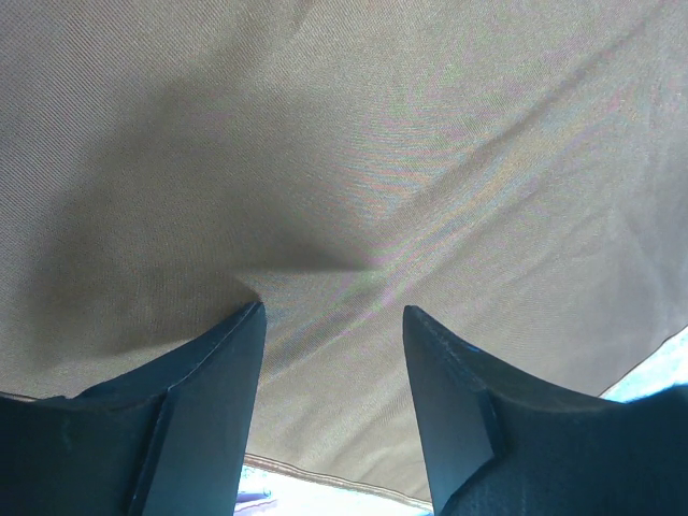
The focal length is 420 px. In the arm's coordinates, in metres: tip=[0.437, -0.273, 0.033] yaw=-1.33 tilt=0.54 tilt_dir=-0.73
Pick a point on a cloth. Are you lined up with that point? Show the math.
Cloth: at (340, 161)
Where the gripper would land: (316, 292)
Error right in the image ≈ 0.008 m
Error up in the image ≈ 0.050 m
Image right, in the arm's axes = (cos(yaw), sin(yaw)) = (cos(-1.33), sin(-1.33)) = (0.238, -0.971)
Image up, in the arm's axes = (-sin(yaw), cos(yaw)) = (0.971, 0.238)
Move = error right × image right + error up × image up = 0.008 × (0.238, -0.971) + 0.050 × (0.971, 0.238) = (0.050, 0.004) m
Target = tip + move = (0.437, -0.273) + (0.050, 0.004) = (0.487, -0.269) m
Distance to move = √(0.050² + 0.004²) = 0.050 m
Lined up (within 0.02 m)? 0.050 ≥ 0.02, so no
